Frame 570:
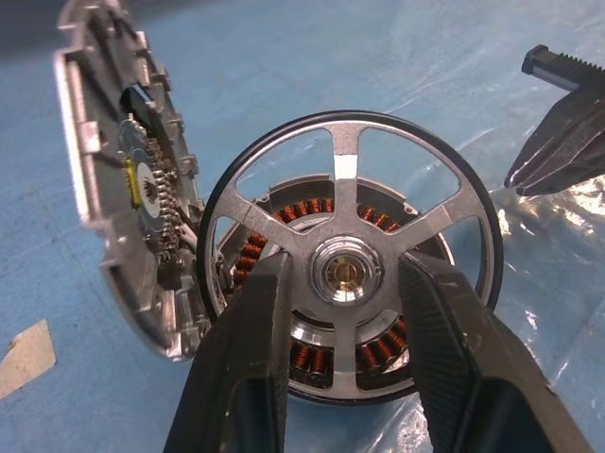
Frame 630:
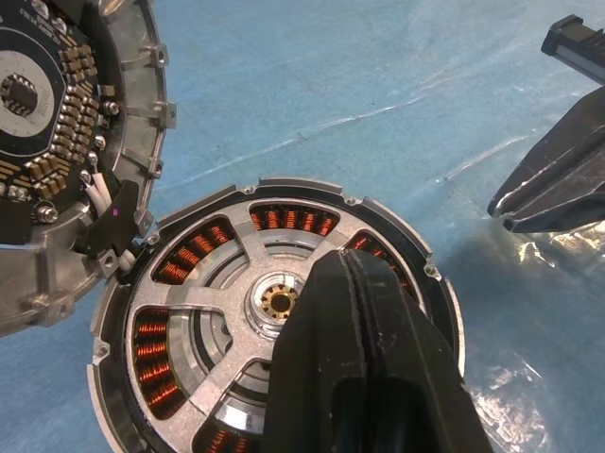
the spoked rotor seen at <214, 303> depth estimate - 103 millimetres
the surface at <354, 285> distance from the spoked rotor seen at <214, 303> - 45 millimetres
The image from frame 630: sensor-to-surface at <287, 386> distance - 60 millimetres
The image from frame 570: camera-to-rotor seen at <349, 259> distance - 96 millimetres
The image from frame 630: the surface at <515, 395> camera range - 119 millimetres
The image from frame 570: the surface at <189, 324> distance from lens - 92 millimetres
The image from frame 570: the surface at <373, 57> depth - 315 millimetres
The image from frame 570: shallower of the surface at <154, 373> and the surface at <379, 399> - The surface at <379, 399>
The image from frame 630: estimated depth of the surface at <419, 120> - 210 millimetres
